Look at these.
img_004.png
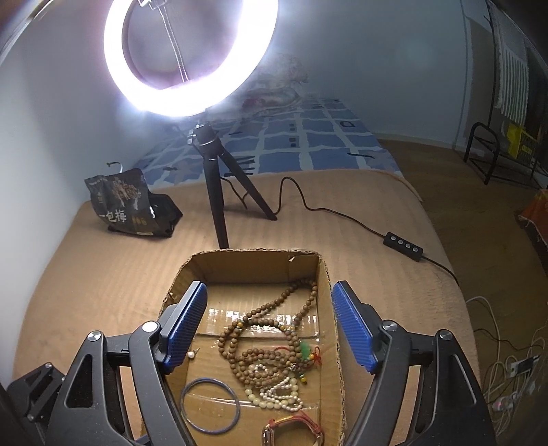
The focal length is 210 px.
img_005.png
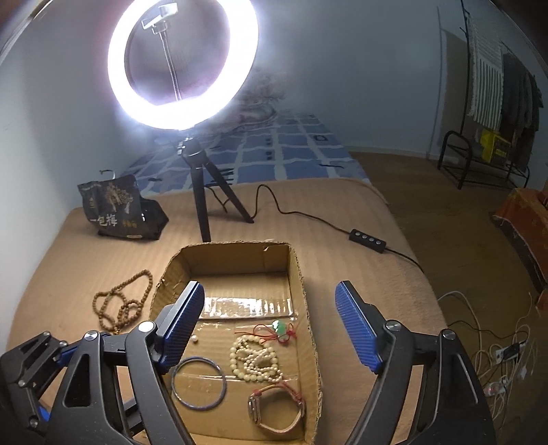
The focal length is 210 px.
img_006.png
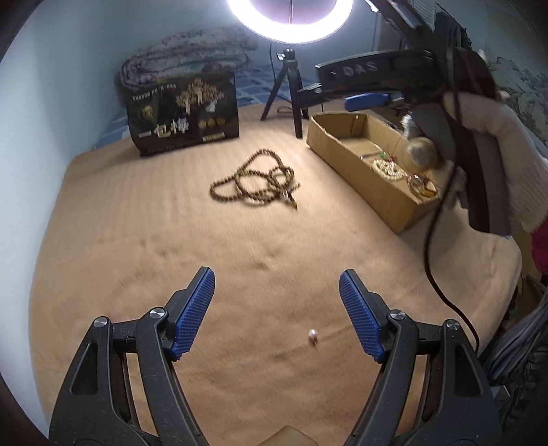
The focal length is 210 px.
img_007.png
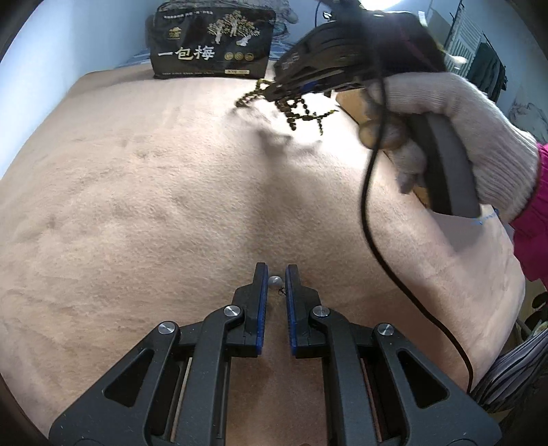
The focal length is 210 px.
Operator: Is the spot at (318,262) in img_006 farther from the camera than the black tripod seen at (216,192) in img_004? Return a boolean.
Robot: false
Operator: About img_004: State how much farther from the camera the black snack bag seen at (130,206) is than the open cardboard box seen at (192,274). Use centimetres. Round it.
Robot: about 10cm
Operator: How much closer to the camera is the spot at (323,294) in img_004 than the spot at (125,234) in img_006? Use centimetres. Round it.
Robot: 3cm
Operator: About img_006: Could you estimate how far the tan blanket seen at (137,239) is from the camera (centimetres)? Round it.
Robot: about 24cm
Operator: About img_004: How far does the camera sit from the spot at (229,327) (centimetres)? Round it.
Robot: about 23cm
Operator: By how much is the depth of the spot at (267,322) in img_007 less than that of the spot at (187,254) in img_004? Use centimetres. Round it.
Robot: 23cm
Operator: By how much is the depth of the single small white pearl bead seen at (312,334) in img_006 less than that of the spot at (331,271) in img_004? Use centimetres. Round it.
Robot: 10cm
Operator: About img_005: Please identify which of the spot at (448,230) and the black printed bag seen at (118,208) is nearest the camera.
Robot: the black printed bag seen at (118,208)
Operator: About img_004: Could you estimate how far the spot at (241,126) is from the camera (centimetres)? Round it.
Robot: about 85cm
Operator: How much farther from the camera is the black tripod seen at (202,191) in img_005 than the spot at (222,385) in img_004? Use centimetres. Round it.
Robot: 15cm
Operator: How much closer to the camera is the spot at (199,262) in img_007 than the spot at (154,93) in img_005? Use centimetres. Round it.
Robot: 11cm
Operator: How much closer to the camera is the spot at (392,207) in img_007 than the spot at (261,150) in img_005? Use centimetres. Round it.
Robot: 58cm
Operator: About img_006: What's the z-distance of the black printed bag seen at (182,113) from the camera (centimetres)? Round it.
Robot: about 36cm
